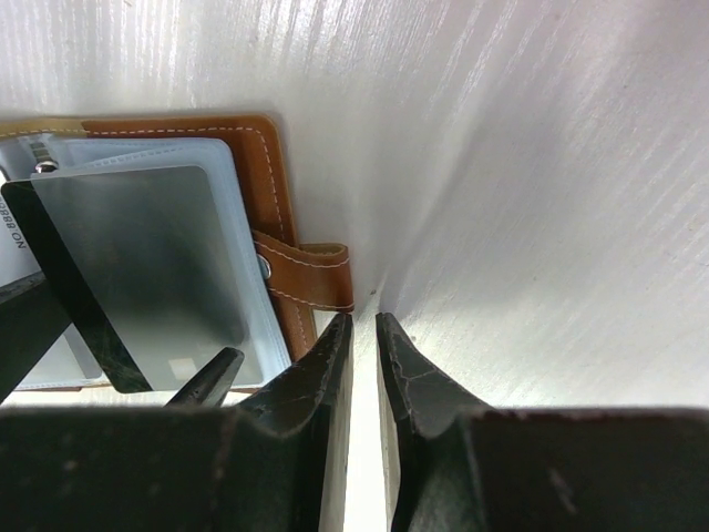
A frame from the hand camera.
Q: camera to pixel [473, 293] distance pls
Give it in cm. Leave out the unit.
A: 13.9
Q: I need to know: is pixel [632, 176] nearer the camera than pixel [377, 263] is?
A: Yes.
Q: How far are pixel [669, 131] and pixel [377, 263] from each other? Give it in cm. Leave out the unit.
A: 7.9
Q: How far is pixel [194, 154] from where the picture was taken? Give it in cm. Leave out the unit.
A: 12.6
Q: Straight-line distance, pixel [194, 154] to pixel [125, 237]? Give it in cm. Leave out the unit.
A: 3.4
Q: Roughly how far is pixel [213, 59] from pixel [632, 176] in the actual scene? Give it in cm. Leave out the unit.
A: 10.6
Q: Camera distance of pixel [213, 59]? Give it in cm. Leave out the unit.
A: 12.1
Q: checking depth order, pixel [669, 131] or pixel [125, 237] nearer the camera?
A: pixel [669, 131]
